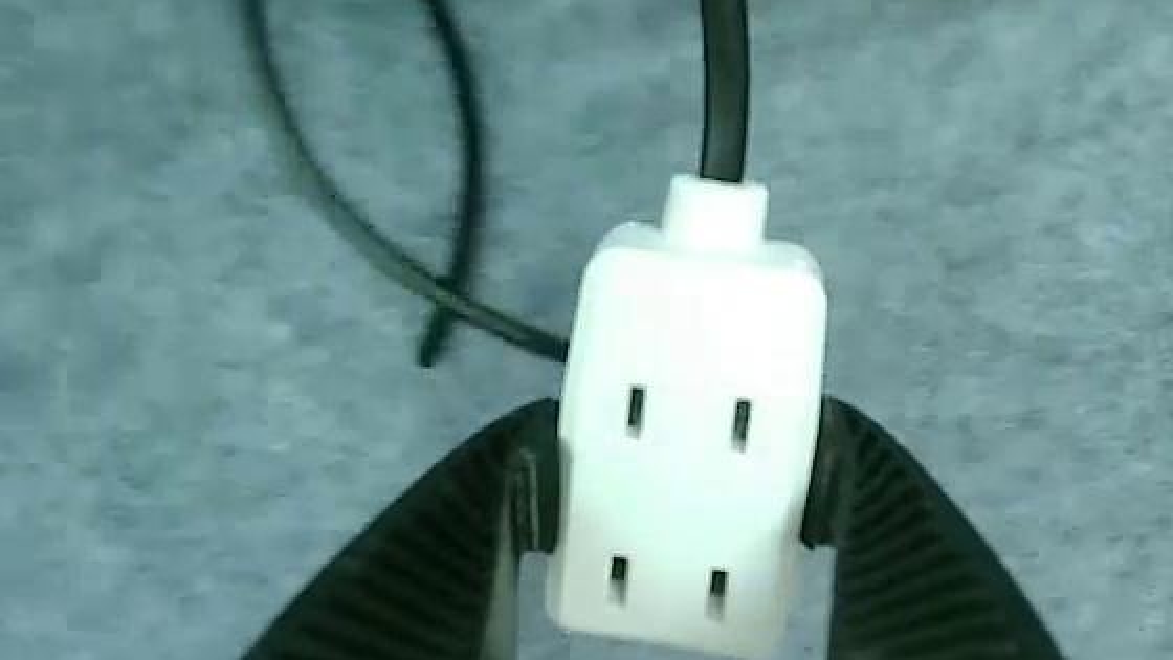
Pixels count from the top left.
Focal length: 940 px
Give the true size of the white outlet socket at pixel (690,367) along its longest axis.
I'd guess 5.6 centimeters.
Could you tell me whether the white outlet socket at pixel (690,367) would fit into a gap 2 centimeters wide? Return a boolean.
false
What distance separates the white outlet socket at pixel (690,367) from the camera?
Approximately 11.0 centimeters.
